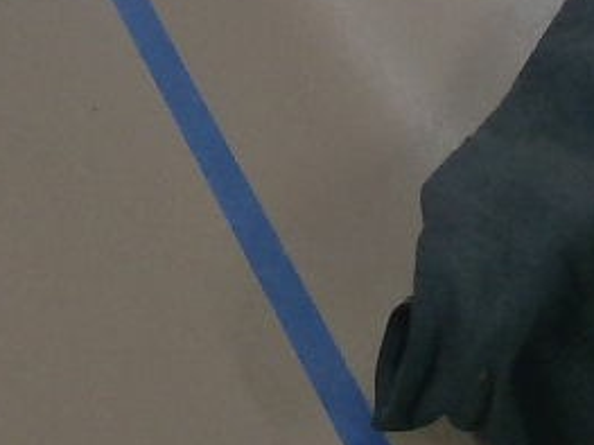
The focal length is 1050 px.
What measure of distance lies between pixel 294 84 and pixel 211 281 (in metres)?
0.07

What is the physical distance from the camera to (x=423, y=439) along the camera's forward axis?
256 millimetres

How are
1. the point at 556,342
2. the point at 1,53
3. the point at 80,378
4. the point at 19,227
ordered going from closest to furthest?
the point at 556,342, the point at 80,378, the point at 19,227, the point at 1,53

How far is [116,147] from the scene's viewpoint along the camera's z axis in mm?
302

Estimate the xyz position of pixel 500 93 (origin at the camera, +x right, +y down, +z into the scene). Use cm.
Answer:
(5.8, -3.7, 29.8)

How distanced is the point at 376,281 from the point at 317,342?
2.2cm

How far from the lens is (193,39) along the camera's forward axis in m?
0.32

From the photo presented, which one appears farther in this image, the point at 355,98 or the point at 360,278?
the point at 355,98

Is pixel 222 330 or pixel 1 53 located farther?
pixel 1 53

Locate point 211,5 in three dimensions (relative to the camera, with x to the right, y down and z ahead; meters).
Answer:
(-0.026, -0.066, 0.321)

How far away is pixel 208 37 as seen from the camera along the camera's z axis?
1.037ft

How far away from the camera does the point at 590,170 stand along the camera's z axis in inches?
10.15

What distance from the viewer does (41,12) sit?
1.074 feet

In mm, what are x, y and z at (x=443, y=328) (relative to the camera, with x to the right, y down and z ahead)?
(33, 24, 234)

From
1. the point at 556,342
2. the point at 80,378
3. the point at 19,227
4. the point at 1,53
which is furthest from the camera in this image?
the point at 1,53

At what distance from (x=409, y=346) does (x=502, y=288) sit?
0.03 metres

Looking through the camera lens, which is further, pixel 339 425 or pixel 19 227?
pixel 19 227

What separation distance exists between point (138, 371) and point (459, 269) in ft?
0.29

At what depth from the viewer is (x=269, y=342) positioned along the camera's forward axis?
271 mm

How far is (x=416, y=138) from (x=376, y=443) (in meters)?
0.09

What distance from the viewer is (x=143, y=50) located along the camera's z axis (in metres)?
0.32

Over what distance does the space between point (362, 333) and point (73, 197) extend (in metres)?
0.09

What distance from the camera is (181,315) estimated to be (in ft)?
0.91
